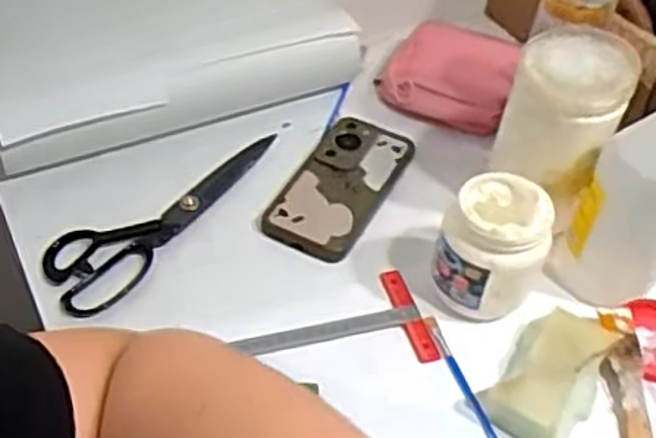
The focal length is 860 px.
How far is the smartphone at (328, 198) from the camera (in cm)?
76.5
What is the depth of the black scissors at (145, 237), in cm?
73.7
